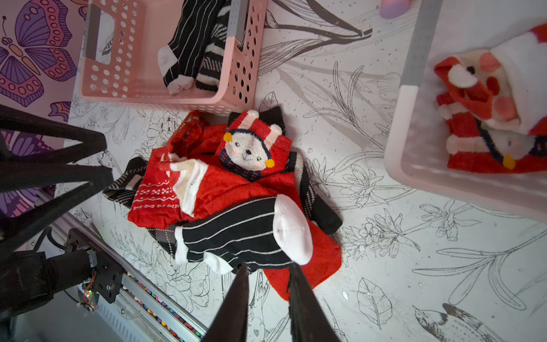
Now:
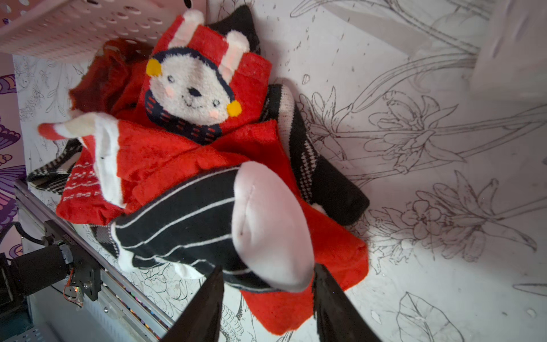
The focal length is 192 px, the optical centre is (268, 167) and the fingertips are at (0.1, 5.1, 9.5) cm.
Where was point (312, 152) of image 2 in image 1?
[312, 192]
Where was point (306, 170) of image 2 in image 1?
[308, 201]
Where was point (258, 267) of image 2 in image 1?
[286, 249]
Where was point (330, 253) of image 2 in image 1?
[320, 249]
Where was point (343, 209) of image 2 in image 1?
[328, 225]
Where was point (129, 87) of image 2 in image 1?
[205, 142]
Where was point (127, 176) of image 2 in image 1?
[202, 196]
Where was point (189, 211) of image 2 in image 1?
[244, 219]
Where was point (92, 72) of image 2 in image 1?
[183, 131]
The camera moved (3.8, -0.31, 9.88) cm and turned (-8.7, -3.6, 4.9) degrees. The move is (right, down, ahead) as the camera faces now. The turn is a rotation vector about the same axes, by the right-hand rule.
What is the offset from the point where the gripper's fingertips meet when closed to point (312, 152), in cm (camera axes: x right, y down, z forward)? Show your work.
Same point in image 1: (312, 192)
Lens distortion: small
Without the rotation = (312, 192) rotated by (8.7, 3.6, -4.9) degrees = (325, 159)
Shift in x = 325 - 312 = 13 px
Pixels from centre = 325 - 268 = 57 px
Depth = (focal length * move right - pixels from centre * move ahead) / shift = (192 * 3.8 - 57 * 9.88) / 13 = (729.6 - 563.16) / 13 = 166.44 / 13 = 12.8 cm
Right of the camera = (x - centre x) * depth / focal length = (312 - 268) * 12.8 / 192 = 2.9 cm
Down from the camera = (y - centre y) * depth / focal length = (152 - 167) * 12.8 / 192 = -1.0 cm
Offset = (right, down, depth) - fingertips = (2.9, -1.0, 12.8) - (0.1, 5.1, 9.5) = (2.8, -6.1, 3.3) cm
Would closing now pinch that exact spot? no
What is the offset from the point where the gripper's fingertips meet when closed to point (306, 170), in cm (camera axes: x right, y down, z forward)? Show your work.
Same point in image 1: (308, 201)
Lens distortion: small
Without the rotation = (308, 201) rotated by (8.7, 3.6, -4.9) degrees = (322, 168)
Shift in x = 322 - 306 = 16 px
Pixels from centre = 322 - 268 = 54 px
Depth = (focal length * move right - pixels from centre * move ahead) / shift = (192 * 3.8 - 54 * 9.88) / 16 = (729.6 - 533.52) / 16 = 196.08 / 16 = 12.3 cm
Right of the camera = (x - centre x) * depth / focal length = (306 - 268) * 12.3 / 192 = 2.4 cm
Down from the camera = (y - centre y) * depth / focal length = (170 - 167) * 12.3 / 192 = 0.2 cm
Offset = (right, down, depth) - fingertips = (2.4, 0.2, 12.3) - (0.1, 5.1, 9.5) = (2.3, -4.9, 2.8) cm
Would closing now pinch that exact spot? no
